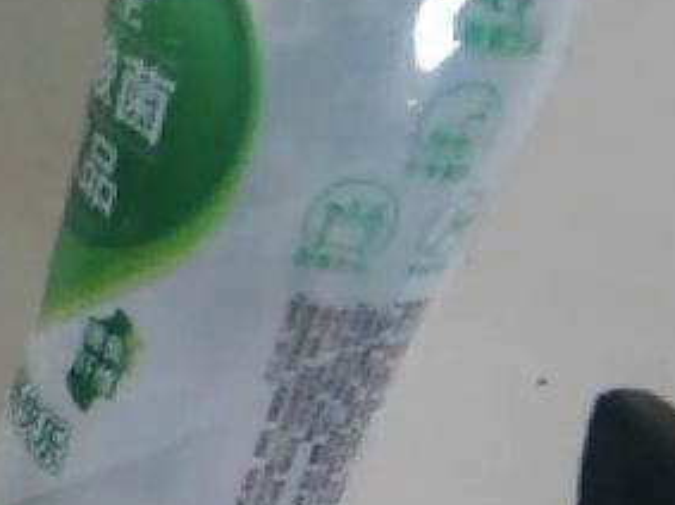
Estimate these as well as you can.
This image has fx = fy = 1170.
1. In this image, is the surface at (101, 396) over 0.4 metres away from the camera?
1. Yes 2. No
2
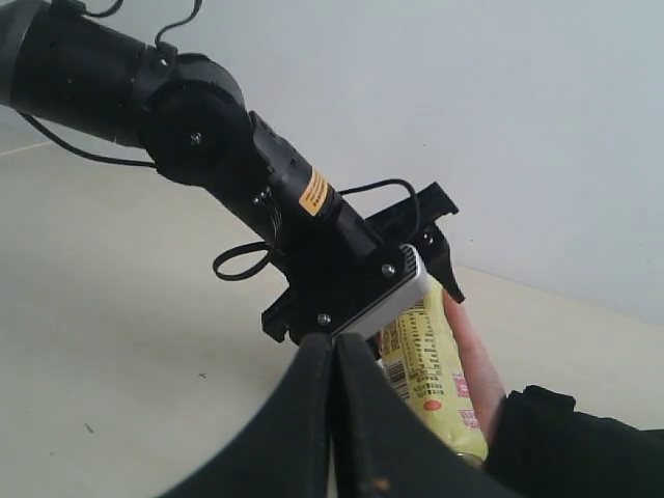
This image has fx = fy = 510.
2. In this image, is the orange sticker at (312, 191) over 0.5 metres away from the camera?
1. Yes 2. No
2
